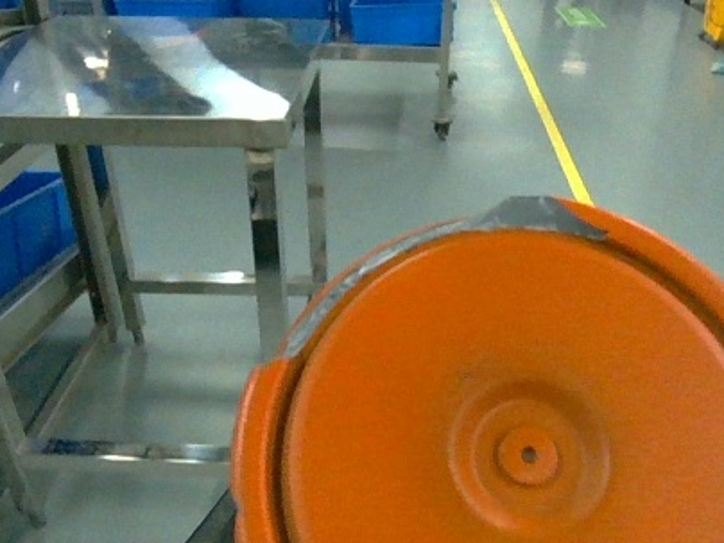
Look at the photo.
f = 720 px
Prompt: Range to the round orange cap located at (x=534, y=463) in centimeters?
Response: 6.6 cm

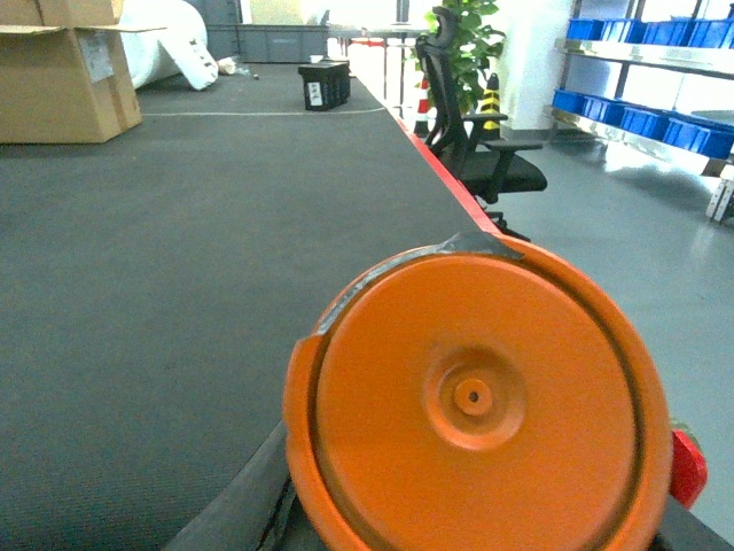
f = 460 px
Prompt: Range to the orange cap located at (x=476, y=401) in centimeters?
Response: 6.8 cm

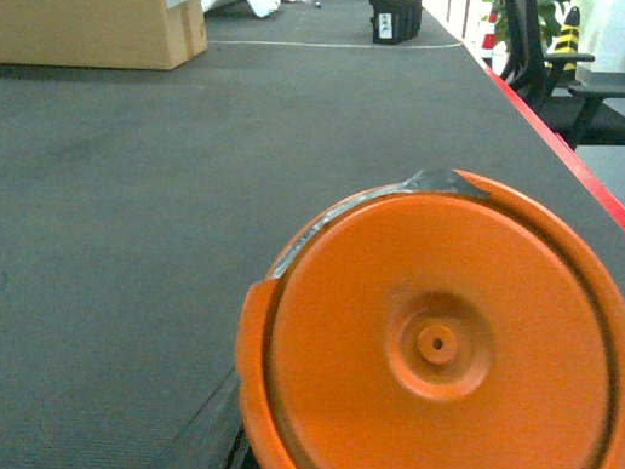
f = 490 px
Prompt: Range to the round orange cap located at (x=440, y=349) in centimeters?
Response: 6.6 cm

